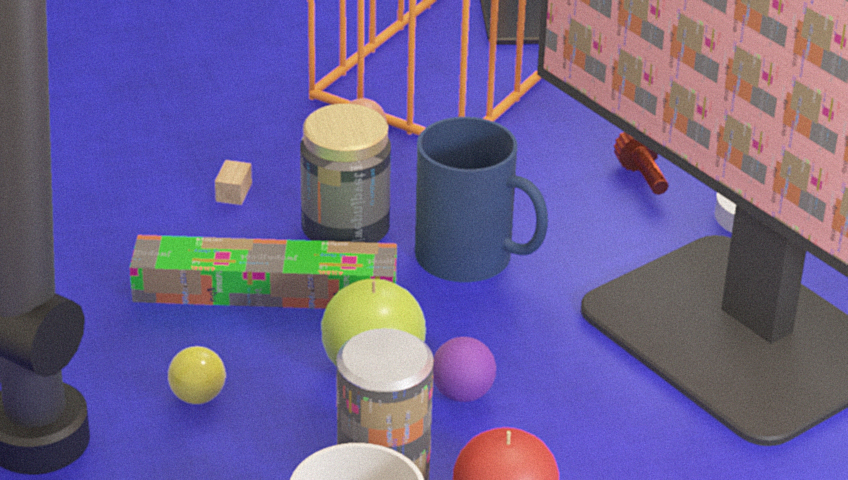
<question>I want to know how far the block at pixel (233, 182) is from the camera.
(1) 0.8 m
(2) 1.7 m
(3) 0.4 m
(4) 0.2 m</question>
<answer>2</answer>
<question>What's the depth of the jar at pixel (345, 175) in this frame?
(1) 0.6 m
(2) 2.7 m
(3) 1.0 m
(4) 1.6 m</question>
<answer>4</answer>
<question>Measure the straight-line distance from the can at pixel (386, 394) to the spot at pixel (209, 93).
(1) 0.6 m
(2) 0.4 m</question>
<answer>1</answer>
<question>Find the distance between the spot at pixel (128, 222) and the camera.
(1) 2.5 m
(2) 3.6 m
(3) 1.7 m
(4) 1.2 m</question>
<answer>3</answer>
<question>What depth does the camera see the can at pixel (386, 394) at?
(1) 1.3 m
(2) 6.1 m
(3) 2.9 m</question>
<answer>1</answer>
<question>is the camera less than 3.5 m away from the ball at pixel (196, 375)
(1) No
(2) Yes</question>
<answer>2</answer>
